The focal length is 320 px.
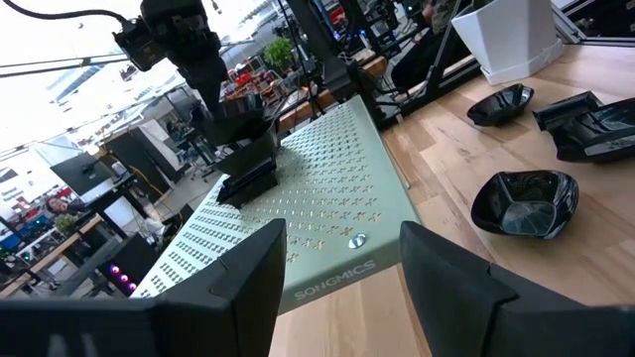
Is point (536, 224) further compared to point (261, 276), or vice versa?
point (536, 224)

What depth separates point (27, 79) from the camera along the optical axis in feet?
12.255

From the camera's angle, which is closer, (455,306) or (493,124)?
(455,306)

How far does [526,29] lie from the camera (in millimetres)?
509

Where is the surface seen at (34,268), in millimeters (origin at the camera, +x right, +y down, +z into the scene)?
(-2239, 688, 2489)

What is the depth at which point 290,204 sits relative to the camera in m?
0.246

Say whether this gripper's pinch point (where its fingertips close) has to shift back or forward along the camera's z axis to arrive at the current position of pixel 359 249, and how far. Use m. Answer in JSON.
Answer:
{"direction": "forward", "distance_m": 0.045}

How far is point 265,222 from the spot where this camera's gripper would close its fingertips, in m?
0.146

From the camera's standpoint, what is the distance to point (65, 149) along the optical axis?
12.673 ft

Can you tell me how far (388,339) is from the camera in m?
0.286

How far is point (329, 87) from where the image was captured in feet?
2.272

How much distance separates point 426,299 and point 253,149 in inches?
12.25

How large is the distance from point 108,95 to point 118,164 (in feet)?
3.985

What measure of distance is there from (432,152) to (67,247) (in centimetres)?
349.7

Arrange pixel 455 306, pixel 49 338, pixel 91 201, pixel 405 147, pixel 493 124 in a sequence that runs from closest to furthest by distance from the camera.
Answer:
pixel 49 338 < pixel 455 306 < pixel 493 124 < pixel 405 147 < pixel 91 201

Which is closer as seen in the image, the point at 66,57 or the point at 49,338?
the point at 49,338

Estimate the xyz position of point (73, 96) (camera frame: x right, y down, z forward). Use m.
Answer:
(-3.133, -1.067, 4.043)

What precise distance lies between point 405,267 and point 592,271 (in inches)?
8.83

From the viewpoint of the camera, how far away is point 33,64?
3.686 metres

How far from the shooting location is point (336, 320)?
33.9 cm

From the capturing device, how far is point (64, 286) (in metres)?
2.930

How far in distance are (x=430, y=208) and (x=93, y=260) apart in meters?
3.683

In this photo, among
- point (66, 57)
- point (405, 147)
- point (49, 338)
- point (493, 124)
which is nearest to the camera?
point (49, 338)

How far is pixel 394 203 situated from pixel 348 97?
22.33 inches

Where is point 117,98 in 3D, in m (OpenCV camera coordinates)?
(-2.726, -1.102, 4.287)

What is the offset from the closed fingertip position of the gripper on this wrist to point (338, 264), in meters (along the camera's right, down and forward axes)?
(-0.001, 0.021, 0.045)

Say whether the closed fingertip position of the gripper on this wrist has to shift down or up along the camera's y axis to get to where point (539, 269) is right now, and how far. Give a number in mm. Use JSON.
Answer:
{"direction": "down", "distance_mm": 53}
